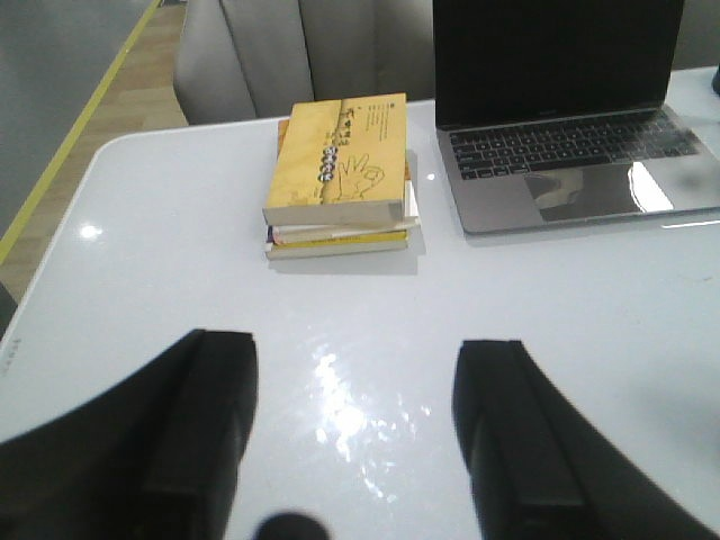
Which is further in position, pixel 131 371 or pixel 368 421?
pixel 131 371

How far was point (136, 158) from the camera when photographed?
30.25 inches

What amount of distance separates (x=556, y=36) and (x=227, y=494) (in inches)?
27.80

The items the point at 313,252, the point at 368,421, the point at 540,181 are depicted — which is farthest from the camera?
the point at 540,181

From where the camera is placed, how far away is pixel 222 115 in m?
0.984

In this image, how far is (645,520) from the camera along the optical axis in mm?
66

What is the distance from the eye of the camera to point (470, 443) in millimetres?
98

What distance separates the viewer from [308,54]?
3.450ft

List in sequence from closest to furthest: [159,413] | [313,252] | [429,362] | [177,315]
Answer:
1. [159,413]
2. [429,362]
3. [177,315]
4. [313,252]

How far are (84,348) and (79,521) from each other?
53.0 centimetres

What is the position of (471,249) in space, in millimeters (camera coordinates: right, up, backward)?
(117, -4, -582)

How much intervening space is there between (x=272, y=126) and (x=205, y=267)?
0.280 m

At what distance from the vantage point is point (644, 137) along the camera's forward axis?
0.678 m

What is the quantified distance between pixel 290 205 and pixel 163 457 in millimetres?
491

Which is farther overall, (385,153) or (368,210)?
(385,153)

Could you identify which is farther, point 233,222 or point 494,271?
point 233,222

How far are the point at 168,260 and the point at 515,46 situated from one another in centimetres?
48.5

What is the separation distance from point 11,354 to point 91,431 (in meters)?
0.559

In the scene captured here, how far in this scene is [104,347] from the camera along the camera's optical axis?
1.752 feet

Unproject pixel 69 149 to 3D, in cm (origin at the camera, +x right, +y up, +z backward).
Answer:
(-127.2, 41.8, -242.6)

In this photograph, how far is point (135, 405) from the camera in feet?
0.269

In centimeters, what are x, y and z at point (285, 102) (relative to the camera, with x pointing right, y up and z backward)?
(-14.6, 27.4, -106.7)

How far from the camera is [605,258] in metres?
0.555
